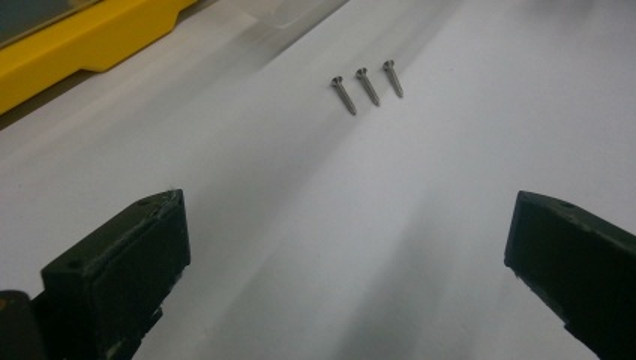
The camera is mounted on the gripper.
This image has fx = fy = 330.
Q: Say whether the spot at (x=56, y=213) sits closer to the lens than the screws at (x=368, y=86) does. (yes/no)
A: yes
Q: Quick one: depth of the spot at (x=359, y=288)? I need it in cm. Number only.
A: 13
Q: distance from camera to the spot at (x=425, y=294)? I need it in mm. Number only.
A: 128
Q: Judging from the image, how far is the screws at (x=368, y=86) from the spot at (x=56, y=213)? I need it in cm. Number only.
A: 16
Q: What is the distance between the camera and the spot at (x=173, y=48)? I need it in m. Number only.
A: 0.19
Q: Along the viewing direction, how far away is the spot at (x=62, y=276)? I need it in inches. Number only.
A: 2
